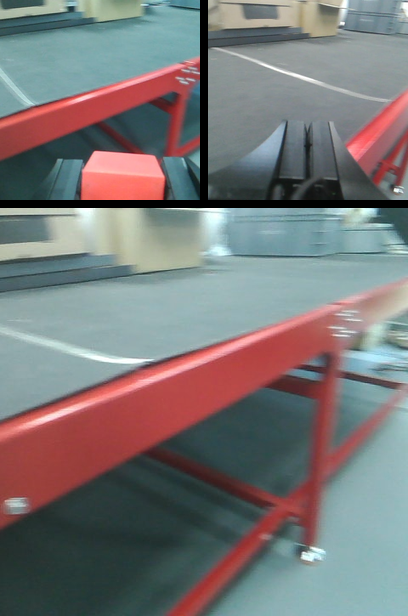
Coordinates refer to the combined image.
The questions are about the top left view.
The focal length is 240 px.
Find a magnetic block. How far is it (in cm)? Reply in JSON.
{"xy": [122, 199], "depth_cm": 9.9}
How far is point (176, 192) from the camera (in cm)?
9.0
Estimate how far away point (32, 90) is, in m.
0.754
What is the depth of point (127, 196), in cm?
9.9
